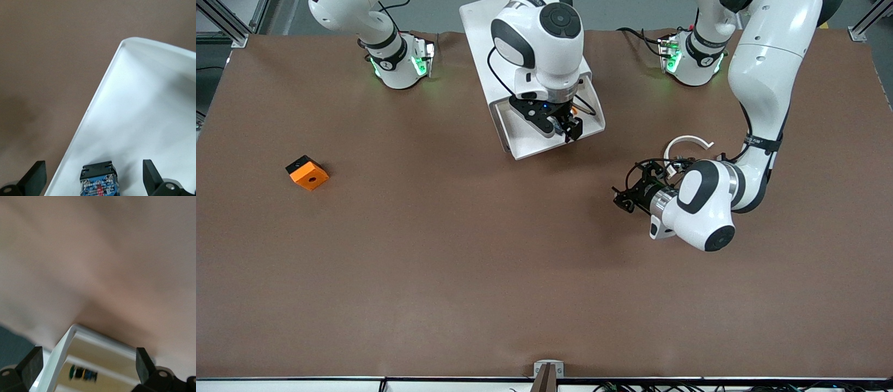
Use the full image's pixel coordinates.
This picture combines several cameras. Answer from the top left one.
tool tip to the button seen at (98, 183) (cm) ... 2.7
